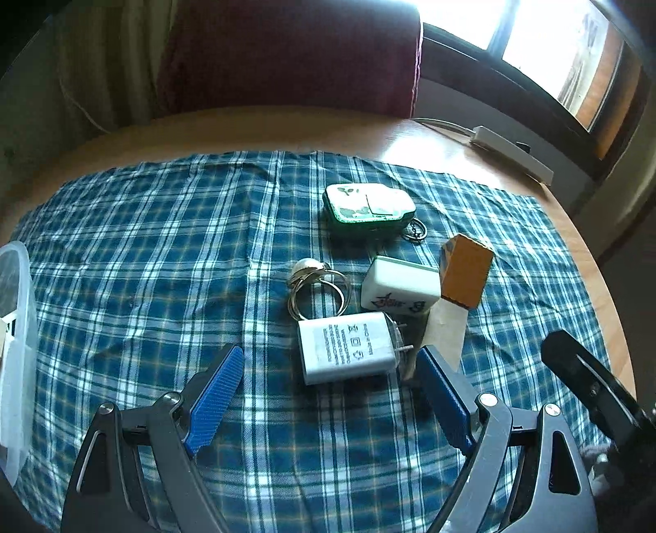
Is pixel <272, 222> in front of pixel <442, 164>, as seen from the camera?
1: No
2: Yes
2
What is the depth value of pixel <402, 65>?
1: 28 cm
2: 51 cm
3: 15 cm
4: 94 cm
1
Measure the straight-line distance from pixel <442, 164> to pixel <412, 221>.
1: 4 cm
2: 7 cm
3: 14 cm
3
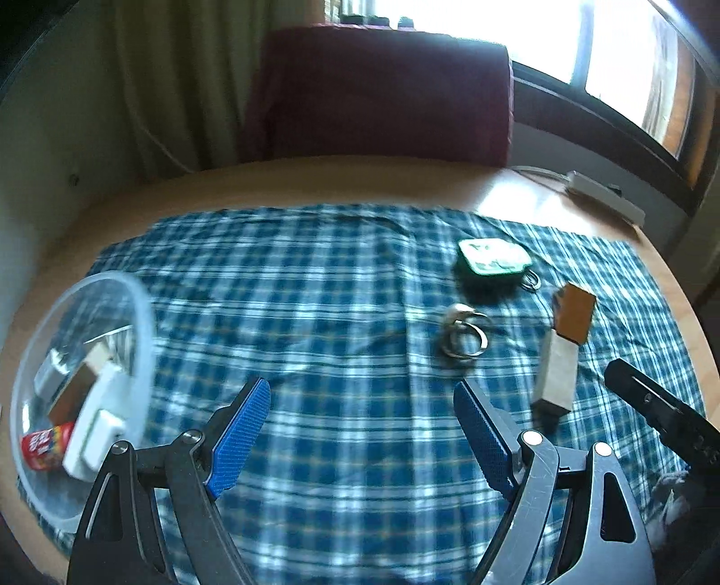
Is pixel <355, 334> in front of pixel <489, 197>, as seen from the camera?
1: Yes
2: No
1
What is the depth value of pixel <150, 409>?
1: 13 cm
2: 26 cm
1
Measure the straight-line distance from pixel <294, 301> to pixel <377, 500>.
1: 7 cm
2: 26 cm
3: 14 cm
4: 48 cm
3
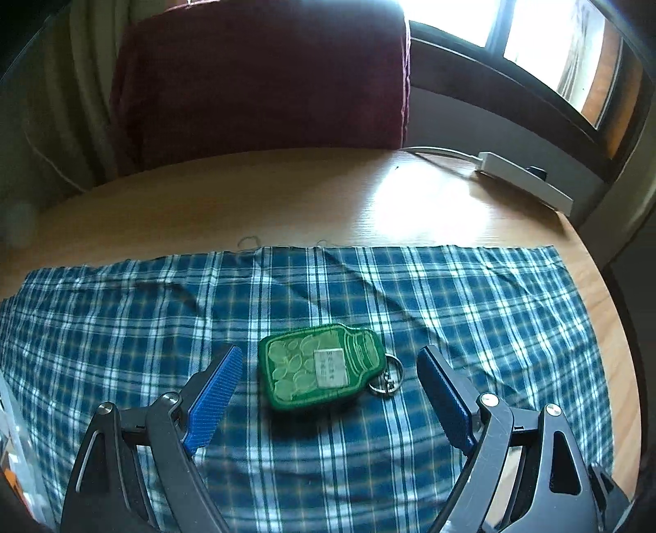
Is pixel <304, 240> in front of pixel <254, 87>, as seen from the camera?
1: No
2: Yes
2
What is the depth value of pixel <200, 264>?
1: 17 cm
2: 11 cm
1
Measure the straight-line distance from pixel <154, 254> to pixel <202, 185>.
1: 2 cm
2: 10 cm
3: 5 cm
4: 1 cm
2
